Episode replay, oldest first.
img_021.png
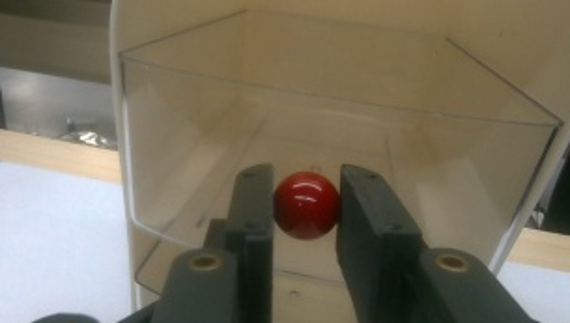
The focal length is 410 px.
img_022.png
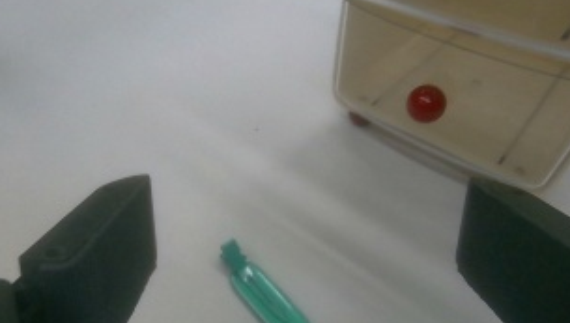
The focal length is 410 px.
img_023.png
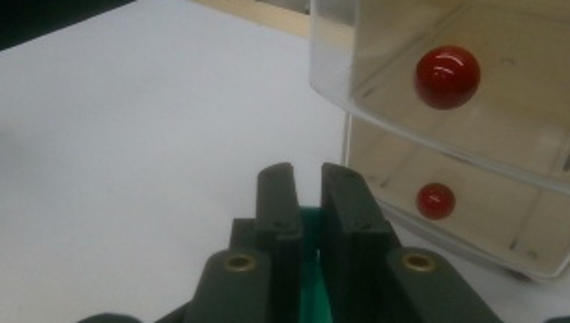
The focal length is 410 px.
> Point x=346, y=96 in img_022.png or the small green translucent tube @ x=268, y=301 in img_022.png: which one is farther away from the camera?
Point x=346, y=96 in img_022.png
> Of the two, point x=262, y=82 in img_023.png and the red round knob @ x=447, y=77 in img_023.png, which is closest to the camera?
The red round knob @ x=447, y=77 in img_023.png
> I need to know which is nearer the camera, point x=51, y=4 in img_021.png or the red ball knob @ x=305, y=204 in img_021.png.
The red ball knob @ x=305, y=204 in img_021.png
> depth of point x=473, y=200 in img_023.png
Approx. 21.3 cm
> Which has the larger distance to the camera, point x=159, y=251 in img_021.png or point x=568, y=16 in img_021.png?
Point x=159, y=251 in img_021.png
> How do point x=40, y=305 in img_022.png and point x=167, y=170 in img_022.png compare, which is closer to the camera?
Point x=40, y=305 in img_022.png
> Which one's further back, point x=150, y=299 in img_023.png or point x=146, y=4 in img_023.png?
Point x=146, y=4 in img_023.png
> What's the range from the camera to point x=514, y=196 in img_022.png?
Approx. 8.7 cm
